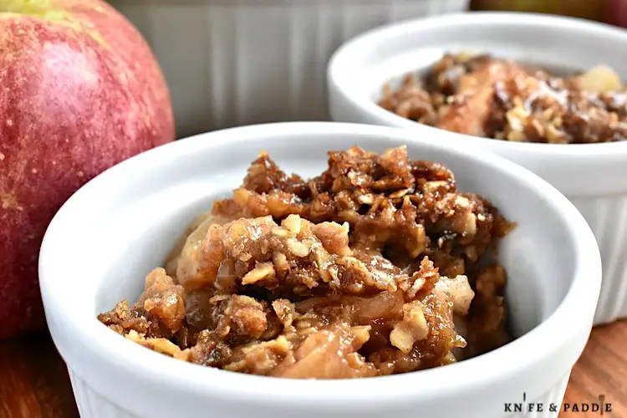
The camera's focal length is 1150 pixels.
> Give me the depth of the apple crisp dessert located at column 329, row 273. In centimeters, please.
Estimated at 18.2cm.
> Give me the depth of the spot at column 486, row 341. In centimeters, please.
Estimated at 20.0cm.
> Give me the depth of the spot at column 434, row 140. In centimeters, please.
Estimated at 21.9cm.
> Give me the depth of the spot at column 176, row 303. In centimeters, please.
Estimated at 18.5cm.
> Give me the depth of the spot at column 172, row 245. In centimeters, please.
Estimated at 21.3cm.
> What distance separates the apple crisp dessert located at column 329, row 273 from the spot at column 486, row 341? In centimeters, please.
Around 3.6cm, point to point.
